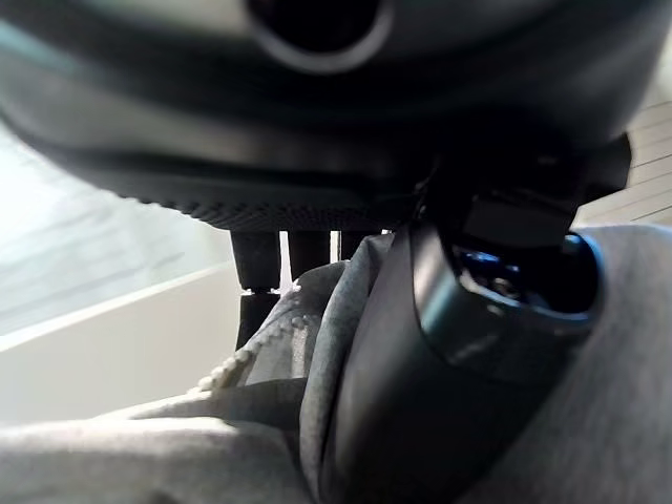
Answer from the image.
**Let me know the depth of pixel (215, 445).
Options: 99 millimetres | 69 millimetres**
69 millimetres

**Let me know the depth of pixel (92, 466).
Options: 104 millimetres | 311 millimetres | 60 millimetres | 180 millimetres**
60 millimetres

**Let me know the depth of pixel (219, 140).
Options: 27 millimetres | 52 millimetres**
52 millimetres

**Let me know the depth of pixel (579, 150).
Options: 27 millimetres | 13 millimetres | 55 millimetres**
55 millimetres

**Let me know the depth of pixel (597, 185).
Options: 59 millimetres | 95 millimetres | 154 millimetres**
59 millimetres

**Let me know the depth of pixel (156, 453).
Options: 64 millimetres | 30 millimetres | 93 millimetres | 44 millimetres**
64 millimetres

